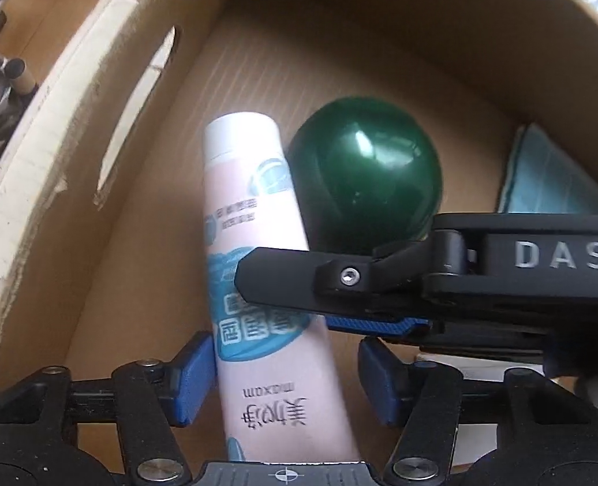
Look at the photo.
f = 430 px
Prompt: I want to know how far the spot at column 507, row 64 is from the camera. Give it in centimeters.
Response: 20.7 centimeters, roughly.

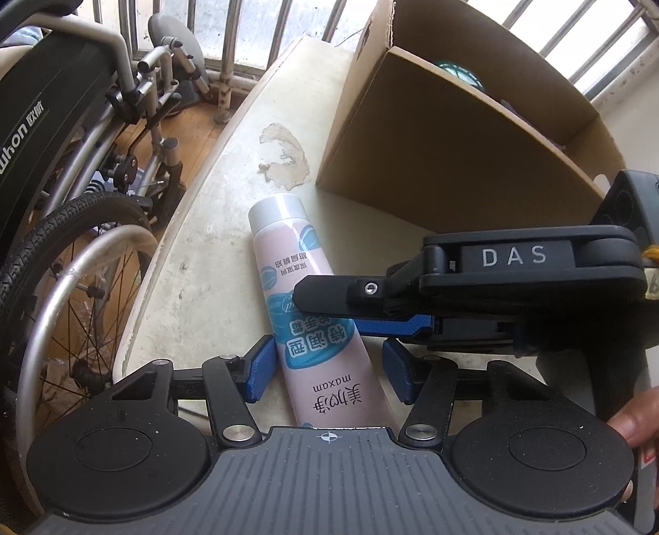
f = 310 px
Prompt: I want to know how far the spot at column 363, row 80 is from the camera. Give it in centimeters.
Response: 12.3 centimeters, roughly.

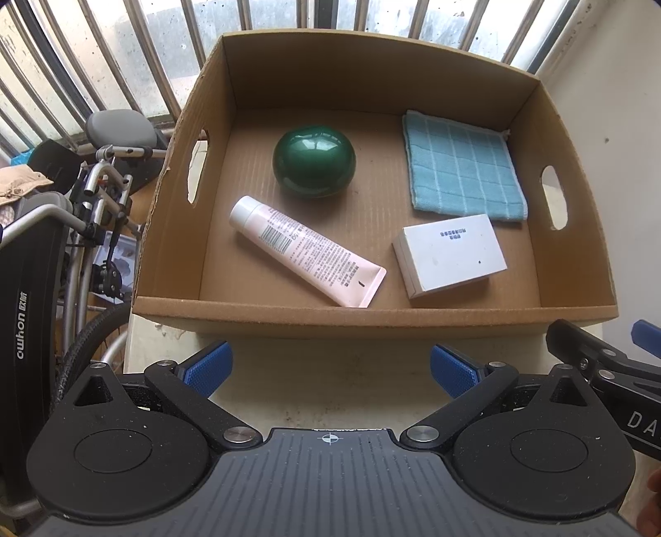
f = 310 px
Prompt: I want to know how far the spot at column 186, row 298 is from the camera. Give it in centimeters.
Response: 22.9 centimeters, roughly.

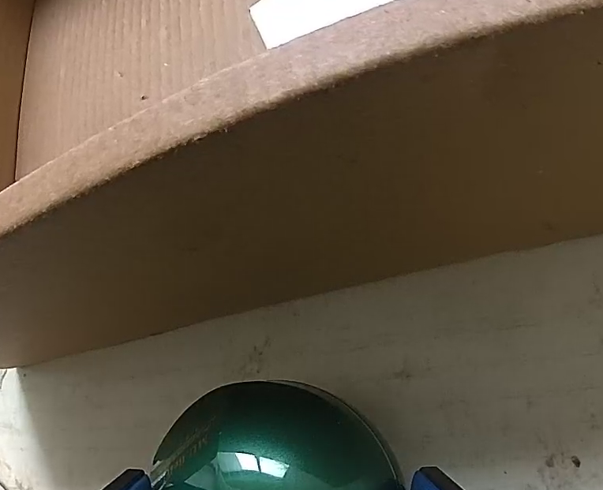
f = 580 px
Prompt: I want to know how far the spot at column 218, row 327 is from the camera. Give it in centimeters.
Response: 20.9 centimeters, roughly.

